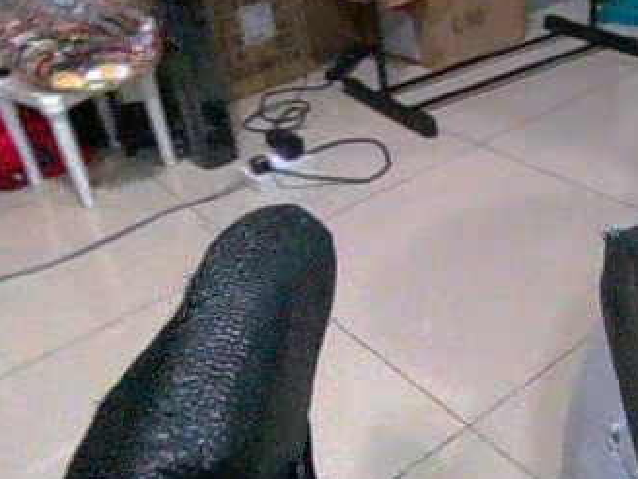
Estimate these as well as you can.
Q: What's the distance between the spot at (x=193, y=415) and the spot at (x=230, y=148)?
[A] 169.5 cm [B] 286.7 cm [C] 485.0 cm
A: [A]
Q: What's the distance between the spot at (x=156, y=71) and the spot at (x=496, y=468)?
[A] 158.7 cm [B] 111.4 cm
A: [B]
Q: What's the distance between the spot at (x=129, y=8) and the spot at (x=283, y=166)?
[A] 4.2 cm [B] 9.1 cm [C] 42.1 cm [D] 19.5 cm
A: [C]
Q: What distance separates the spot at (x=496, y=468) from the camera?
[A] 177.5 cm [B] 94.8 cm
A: [B]
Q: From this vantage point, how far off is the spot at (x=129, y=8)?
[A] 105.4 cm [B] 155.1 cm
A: [B]
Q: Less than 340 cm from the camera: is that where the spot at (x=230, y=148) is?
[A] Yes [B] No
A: [A]
